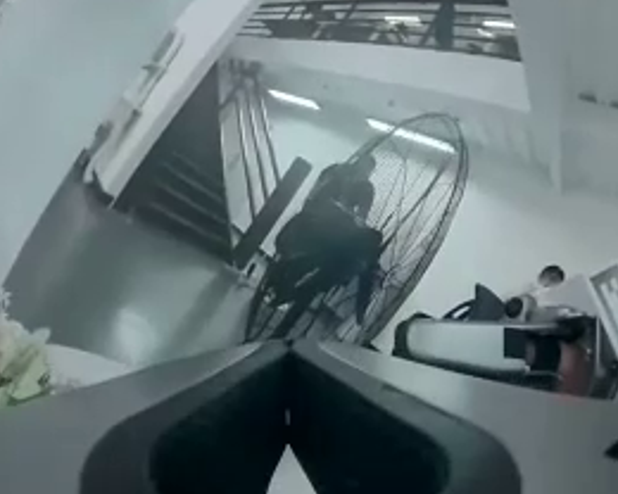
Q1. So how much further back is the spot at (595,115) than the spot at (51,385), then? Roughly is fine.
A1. 1.7 m farther.

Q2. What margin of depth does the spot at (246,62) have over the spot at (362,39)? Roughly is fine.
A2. My estimate is 0.7 m.

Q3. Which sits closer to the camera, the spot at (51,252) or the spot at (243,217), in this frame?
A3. The nearer one is the spot at (51,252).

